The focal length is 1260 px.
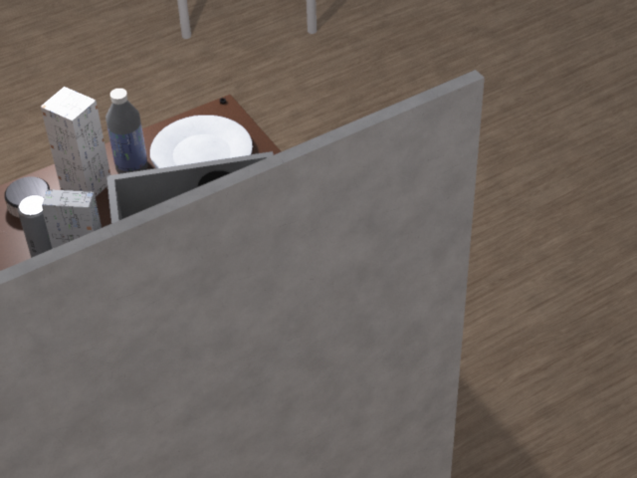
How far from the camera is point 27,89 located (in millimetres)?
3657

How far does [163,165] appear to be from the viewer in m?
2.42

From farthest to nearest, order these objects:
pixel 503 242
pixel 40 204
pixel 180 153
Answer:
1. pixel 503 242
2. pixel 180 153
3. pixel 40 204

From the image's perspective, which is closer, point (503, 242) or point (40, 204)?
point (40, 204)

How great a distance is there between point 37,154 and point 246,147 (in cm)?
119.1

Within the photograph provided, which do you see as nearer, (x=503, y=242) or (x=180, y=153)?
(x=180, y=153)

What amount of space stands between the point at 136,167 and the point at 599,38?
1.84 m

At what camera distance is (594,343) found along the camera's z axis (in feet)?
9.66

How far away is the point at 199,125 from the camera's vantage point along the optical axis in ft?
8.21

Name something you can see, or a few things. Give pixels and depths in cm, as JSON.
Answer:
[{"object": "box", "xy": [77, 141], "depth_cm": 226.9}, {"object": "bottle", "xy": [125, 134], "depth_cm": 234.7}]

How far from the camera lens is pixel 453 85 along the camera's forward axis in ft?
5.54

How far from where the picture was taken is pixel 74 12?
12.837ft

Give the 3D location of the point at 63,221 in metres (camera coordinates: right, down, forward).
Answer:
(-0.438, -0.030, 2.160)

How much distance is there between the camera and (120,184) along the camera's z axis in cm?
225.4

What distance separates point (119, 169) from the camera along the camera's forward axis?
7.933 ft

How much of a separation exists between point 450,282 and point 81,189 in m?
0.78

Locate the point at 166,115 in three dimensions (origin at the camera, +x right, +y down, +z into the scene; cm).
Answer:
(-42.9, -35.0, 355.9)

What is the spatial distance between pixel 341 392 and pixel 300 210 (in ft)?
1.45
